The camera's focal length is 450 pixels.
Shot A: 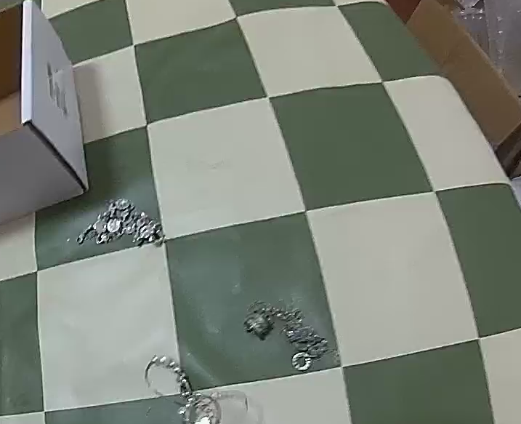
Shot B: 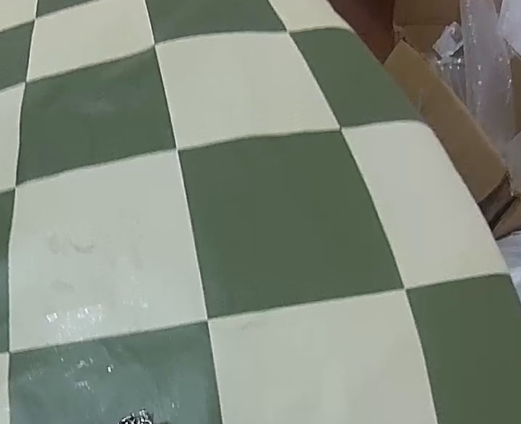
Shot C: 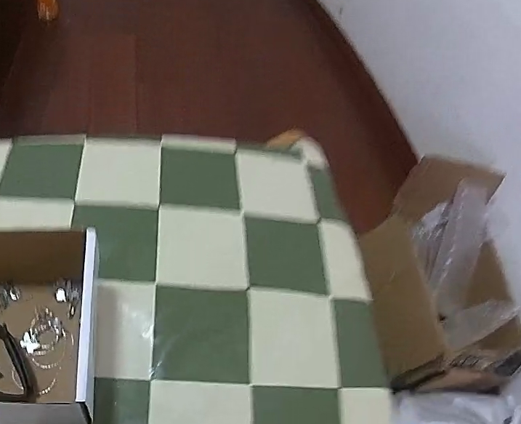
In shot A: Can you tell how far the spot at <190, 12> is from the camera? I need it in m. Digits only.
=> 0.316
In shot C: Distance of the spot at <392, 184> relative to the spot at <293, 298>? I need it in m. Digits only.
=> 0.955
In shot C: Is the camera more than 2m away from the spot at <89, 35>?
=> No.
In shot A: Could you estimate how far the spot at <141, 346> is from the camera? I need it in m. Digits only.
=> 0.206
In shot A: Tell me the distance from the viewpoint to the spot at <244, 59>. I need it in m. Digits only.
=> 0.288
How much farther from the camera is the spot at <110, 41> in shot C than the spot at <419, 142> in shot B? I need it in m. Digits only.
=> 1.137
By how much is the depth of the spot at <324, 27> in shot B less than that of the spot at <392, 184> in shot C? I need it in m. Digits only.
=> 0.994
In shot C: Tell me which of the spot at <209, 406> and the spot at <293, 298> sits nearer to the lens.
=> spot at <209, 406>
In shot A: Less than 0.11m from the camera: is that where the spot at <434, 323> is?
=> No.
